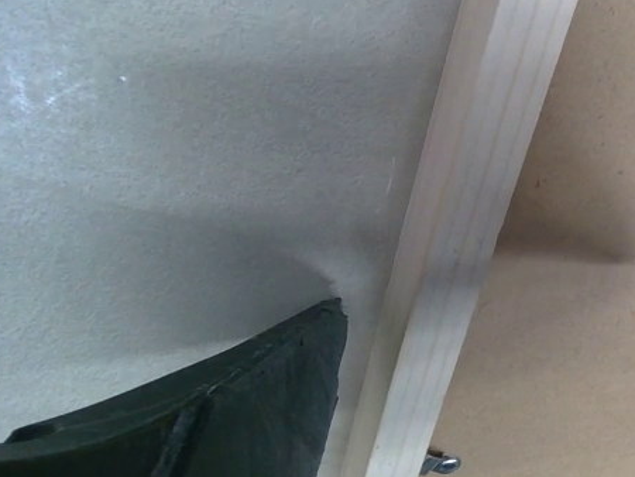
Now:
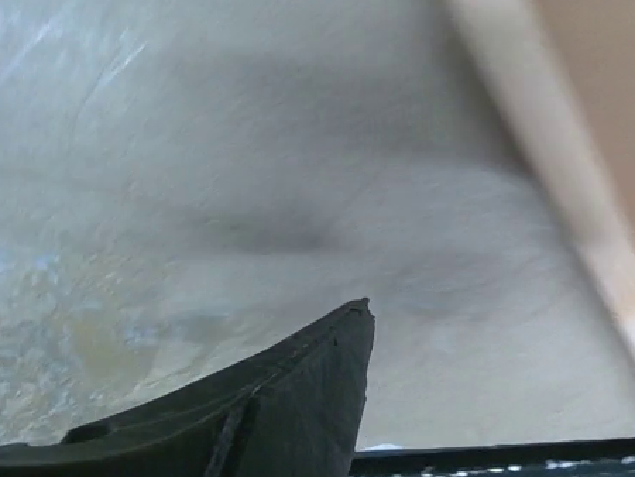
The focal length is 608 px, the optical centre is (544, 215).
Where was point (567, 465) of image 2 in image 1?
out of view
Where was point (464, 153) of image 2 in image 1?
hidden
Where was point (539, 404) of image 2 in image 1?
out of view
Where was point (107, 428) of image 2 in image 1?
on the gripper
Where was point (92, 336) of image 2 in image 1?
out of view
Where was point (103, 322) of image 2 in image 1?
out of view
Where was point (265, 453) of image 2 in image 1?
on the gripper
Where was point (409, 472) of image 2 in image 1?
out of view
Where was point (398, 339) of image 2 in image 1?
out of view
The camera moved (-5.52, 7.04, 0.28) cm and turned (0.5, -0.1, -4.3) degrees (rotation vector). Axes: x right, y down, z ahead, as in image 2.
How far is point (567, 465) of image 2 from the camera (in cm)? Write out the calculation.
Match in image 1: out of view, so can't triangulate
Depth by eye ≈ 26.1 cm
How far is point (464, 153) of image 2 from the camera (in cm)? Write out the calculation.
Match in image 1: hidden, so can't triangulate
Depth by eye ≈ 15.9 cm
